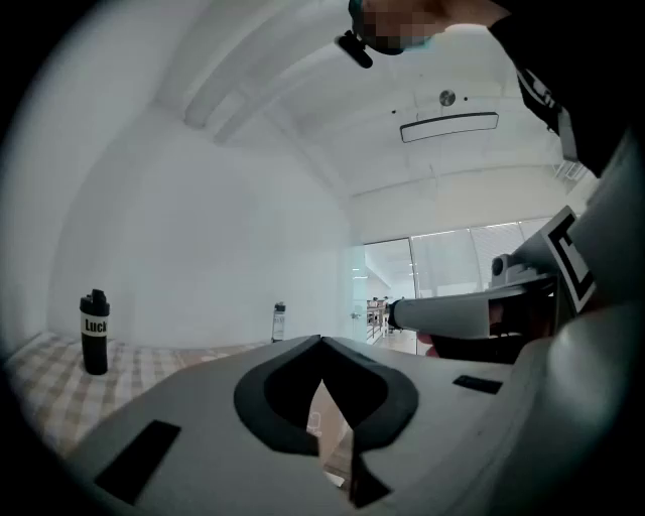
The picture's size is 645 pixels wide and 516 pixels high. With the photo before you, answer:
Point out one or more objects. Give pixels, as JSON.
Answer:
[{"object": "black bottle", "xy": [93, 332]}]

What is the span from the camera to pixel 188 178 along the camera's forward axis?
0.32 meters

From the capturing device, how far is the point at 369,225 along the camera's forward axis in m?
1.53

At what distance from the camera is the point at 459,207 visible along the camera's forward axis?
1.25 meters

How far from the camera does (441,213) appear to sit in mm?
1320
